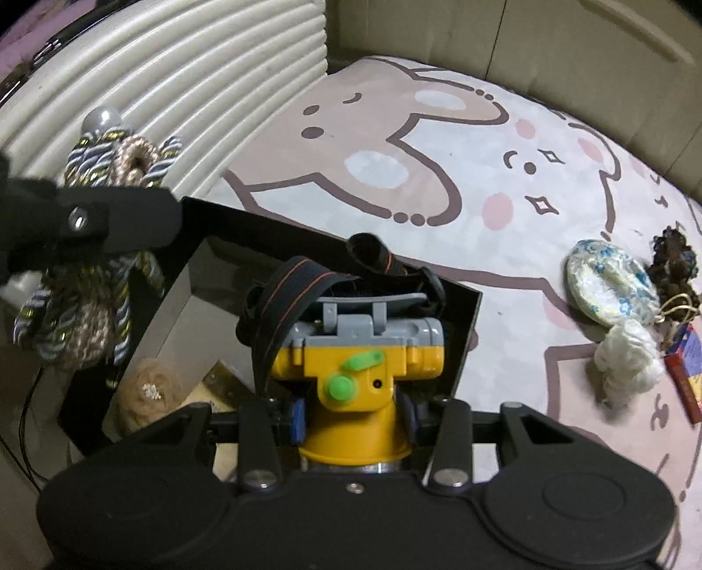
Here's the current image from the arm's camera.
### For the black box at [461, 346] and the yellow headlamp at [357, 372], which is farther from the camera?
The black box

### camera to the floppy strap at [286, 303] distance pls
11.3 cm

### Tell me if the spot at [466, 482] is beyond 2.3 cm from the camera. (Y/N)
Y

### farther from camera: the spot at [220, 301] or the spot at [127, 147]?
The spot at [220, 301]

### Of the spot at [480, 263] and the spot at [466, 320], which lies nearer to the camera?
The spot at [466, 320]

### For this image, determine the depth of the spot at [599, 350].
19.1 cm

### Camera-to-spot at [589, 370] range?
20.3 cm

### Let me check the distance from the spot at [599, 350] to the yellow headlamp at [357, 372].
19.9 cm

